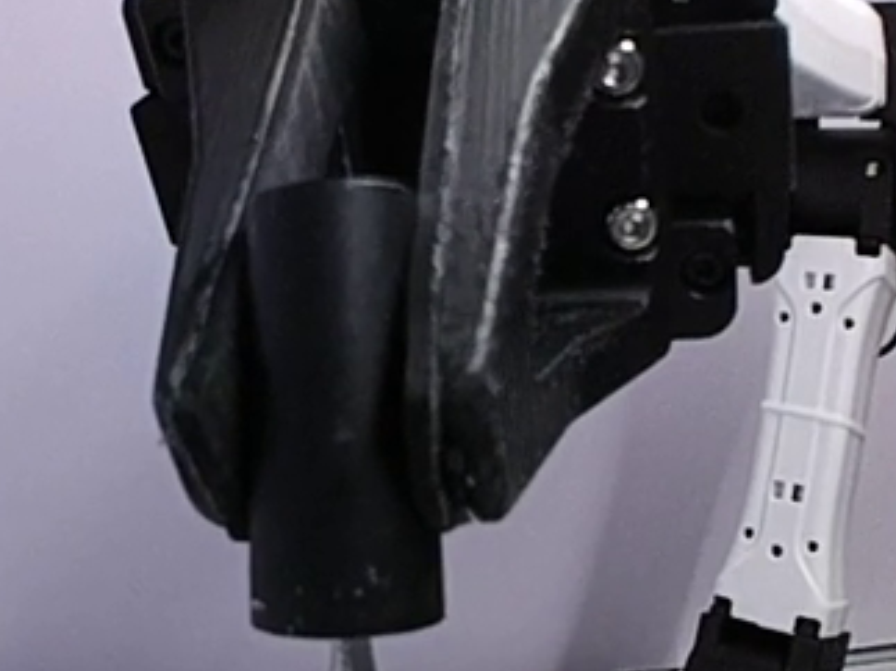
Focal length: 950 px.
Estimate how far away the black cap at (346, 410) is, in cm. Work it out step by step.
True size ≈ 3.5 cm
Opposite edges: (346, 181), (346, 639)
Size in pixels = 639 − 181 = 458 px
Distance = focal length × true size ÷ size in pixels = 950 × 3.5 ÷ 458 = 7.3 cm
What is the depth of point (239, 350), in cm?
7.4
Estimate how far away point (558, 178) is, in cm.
11.5
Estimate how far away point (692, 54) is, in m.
0.12
